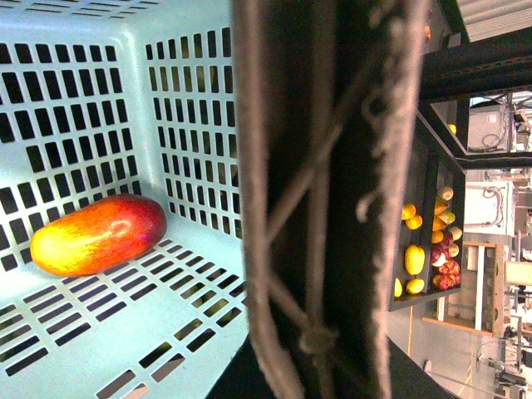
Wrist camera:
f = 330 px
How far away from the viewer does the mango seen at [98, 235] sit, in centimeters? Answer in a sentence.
The camera sees the mango seen at [98, 235] at a depth of 27.1 centimeters.
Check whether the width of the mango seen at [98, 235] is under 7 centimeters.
Yes.
